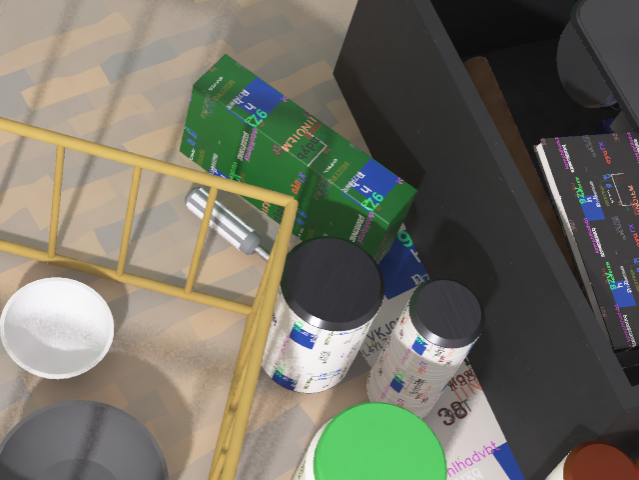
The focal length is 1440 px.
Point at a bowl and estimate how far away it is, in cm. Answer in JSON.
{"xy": [56, 328], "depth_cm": 104.2}
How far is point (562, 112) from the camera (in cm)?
124.3
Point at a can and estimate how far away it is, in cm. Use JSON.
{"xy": [426, 345], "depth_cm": 95.8}
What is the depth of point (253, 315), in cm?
107.4
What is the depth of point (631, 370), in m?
1.124
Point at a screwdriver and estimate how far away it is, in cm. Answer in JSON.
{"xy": [227, 224], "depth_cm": 109.9}
